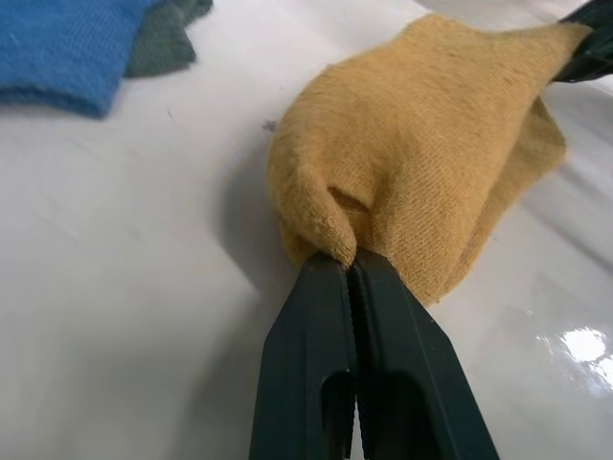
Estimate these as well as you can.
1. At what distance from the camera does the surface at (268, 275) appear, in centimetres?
10.4 centimetres
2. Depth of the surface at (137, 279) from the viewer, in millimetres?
94 millimetres
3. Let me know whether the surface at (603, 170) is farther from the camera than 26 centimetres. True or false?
false
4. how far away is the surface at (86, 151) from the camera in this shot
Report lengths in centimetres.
11.4 centimetres
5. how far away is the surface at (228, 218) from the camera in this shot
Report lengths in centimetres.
11.0 centimetres
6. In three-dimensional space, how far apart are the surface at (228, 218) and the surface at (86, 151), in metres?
0.049 metres
